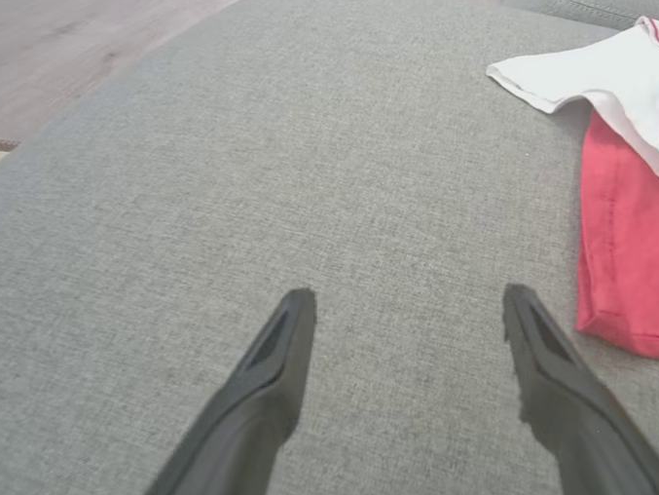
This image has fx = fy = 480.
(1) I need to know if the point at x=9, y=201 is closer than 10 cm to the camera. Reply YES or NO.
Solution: NO
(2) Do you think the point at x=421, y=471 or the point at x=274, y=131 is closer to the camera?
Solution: the point at x=421, y=471
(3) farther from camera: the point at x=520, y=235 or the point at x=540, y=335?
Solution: the point at x=520, y=235
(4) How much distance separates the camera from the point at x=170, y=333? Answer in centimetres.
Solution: 17.3 cm
